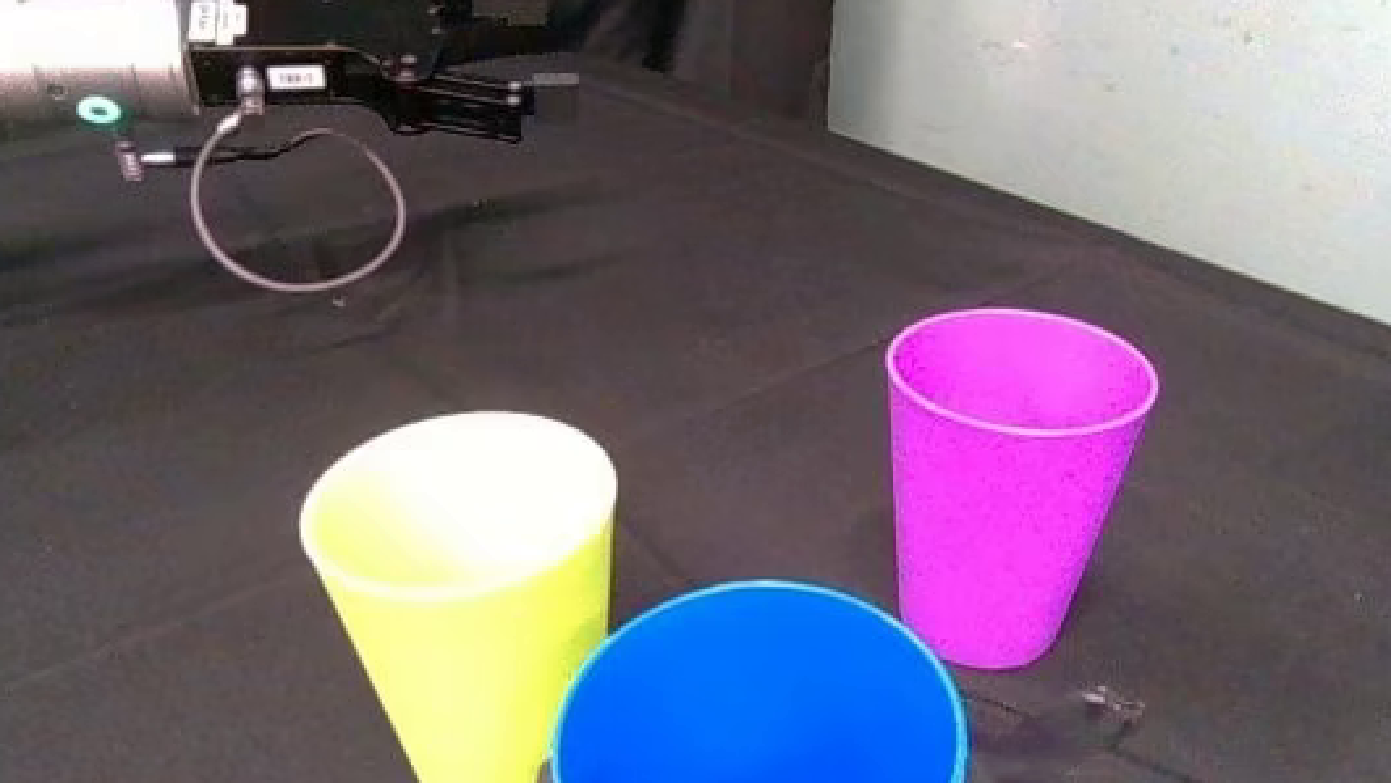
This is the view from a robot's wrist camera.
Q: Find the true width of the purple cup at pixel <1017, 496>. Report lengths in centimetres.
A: 5.3
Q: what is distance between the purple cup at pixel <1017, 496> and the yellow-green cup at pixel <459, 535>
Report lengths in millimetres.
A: 129
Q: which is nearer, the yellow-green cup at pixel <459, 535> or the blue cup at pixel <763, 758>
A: blue cup
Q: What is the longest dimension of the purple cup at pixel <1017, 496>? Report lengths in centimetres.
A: 9.6
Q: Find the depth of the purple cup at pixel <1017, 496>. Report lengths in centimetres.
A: 23.6
